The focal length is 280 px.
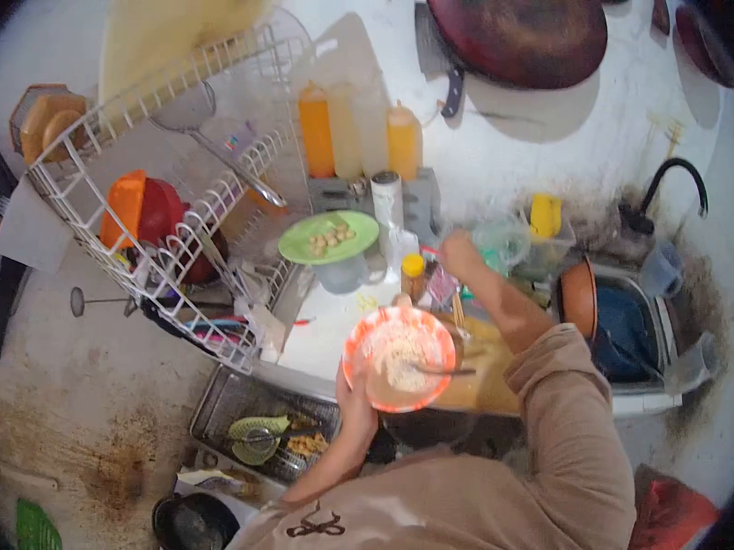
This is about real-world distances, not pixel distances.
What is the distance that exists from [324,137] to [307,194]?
160mm

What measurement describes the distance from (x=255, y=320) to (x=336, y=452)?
30.1 centimetres

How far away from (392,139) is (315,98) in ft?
0.62

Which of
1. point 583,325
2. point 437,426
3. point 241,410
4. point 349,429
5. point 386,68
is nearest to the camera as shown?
point 349,429

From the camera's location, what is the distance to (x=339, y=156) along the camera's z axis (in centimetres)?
61.1

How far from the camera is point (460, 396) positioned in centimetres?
45.7

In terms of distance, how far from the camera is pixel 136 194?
30.8 centimetres

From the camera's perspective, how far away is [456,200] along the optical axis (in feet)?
2.23

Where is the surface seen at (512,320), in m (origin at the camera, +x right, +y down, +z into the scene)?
(0.207, 0.063, 0.360)

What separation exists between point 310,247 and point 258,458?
577 millimetres

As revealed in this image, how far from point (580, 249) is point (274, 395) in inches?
40.17

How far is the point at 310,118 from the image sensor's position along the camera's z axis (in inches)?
21.23

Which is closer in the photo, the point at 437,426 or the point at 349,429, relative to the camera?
the point at 349,429

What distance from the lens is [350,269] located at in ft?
2.00

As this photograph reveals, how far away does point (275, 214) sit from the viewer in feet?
2.48

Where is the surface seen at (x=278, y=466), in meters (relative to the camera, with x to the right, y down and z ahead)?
(-0.232, 0.514, 0.600)

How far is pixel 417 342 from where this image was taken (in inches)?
20.39

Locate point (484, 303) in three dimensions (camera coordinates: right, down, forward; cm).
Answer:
(18.4, 4.3, 41.5)

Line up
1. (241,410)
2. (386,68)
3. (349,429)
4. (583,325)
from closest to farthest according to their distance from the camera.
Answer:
(349,429), (386,68), (583,325), (241,410)

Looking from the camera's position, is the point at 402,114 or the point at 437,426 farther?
the point at 437,426

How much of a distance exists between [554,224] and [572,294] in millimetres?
177

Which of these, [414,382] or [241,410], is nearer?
[414,382]

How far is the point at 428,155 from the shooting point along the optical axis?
23.92 inches
